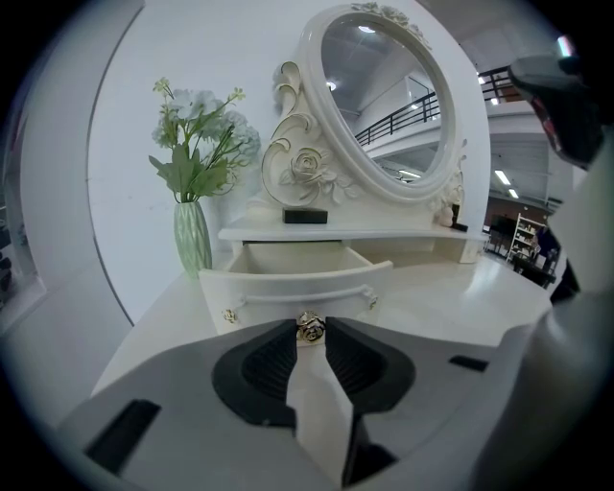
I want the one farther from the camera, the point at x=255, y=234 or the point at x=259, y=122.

The point at x=259, y=122.

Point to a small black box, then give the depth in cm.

x=305, y=216, 20.3 centimeters

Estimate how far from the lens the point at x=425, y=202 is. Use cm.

Around 33.0 centimeters.

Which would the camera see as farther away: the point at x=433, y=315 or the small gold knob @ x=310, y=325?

The point at x=433, y=315.

